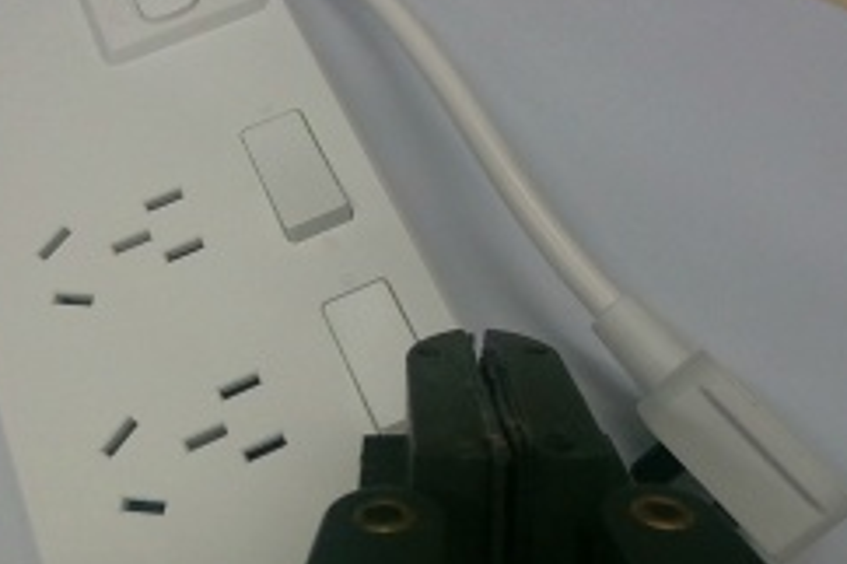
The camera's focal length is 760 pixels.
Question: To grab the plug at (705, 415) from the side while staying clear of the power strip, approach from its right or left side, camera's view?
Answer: right

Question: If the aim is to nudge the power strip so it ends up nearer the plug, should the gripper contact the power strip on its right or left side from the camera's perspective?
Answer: left

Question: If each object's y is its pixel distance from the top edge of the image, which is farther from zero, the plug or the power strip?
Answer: the plug

